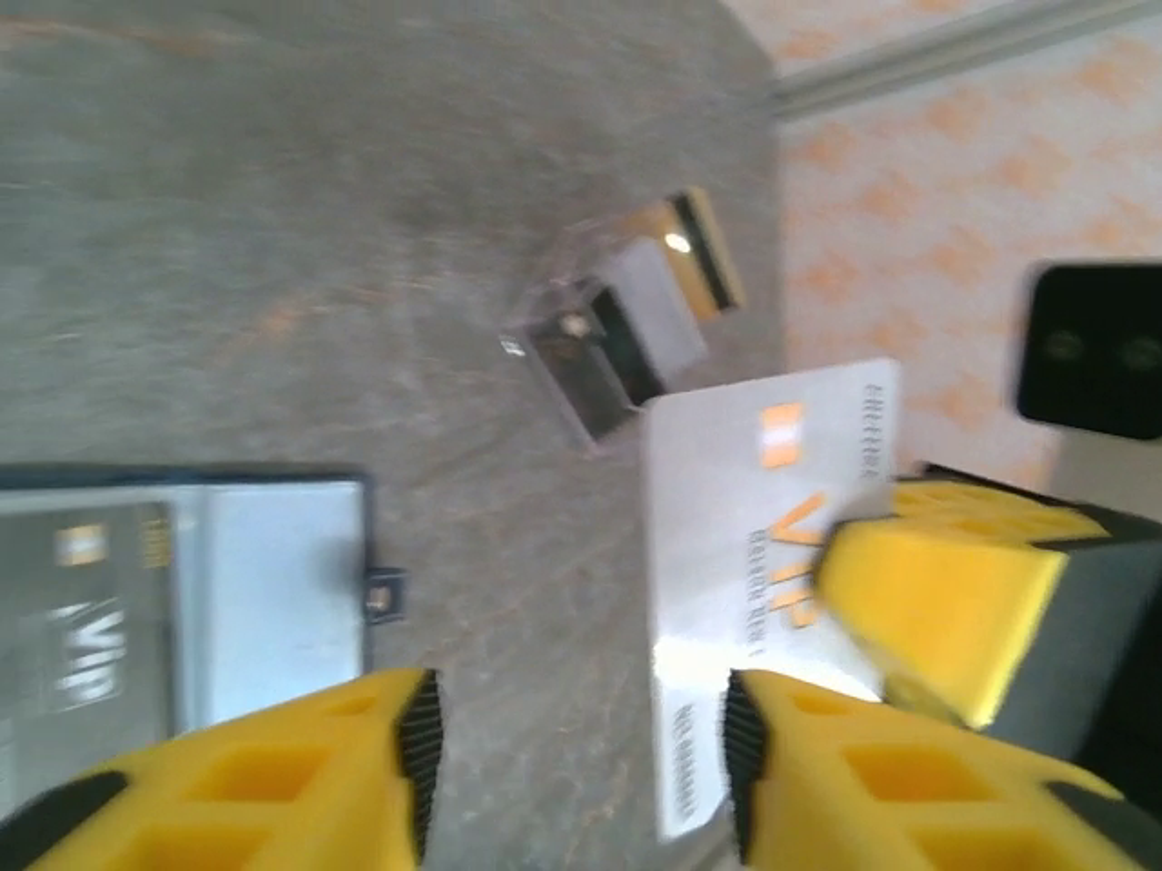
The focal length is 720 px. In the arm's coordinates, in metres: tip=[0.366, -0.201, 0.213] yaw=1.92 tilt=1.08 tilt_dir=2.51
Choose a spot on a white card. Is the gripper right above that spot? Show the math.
White card: at (745, 490)
Where the gripper would land: (23, 589)
Offset right in the image ~ 0.038 m
Offset up in the image ~ 0.026 m
Image right, in the arm's axes = (cos(yaw), sin(yaw)) = (cos(1.92), sin(1.92)) = (-0.342, 0.940)
Image up, in the arm's axes = (-sin(yaw), cos(yaw)) = (-0.940, -0.342)
Move = offset right * image right + offset up * image up = 0.038 * (-0.342, 0.940) + 0.026 * (-0.940, -0.342) = (-0.037, 0.027) m
Target = tip + move = (0.366, -0.201) + (-0.037, 0.027) = (0.329, -0.174) m
Length of the move = sqrt((-0.037)**2 + 0.027**2) = 0.046 m
Lined up (within 0.02 m)? 0.046 >= 0.02, so no
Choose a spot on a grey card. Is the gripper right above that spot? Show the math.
Grey card: at (84, 616)
Where the gripper would land: (23, 589)
Offset right in the image ~ 0.016 m
Offset up in the image ~ -0.010 m
Image right, in the arm's axes = (cos(yaw), sin(yaw)) = (cos(1.92), sin(1.92)) = (-0.342, 0.940)
Image up, in the arm's axes = (-sin(yaw), cos(yaw)) = (-0.940, -0.342)
Move = offset right * image right + offset up * image up = 0.016 * (-0.342, 0.940) + (-0.010) * (-0.940, -0.342) = (0.004, 0.018) m
Target = tip + move = (0.366, -0.201) + (0.004, 0.018) = (0.370, -0.183) m
Length of the move = sqrt(0.004**2 + 0.018**2) = 0.018 m
Lined up (within 0.02 m)? 0.018 < 0.02, so yes
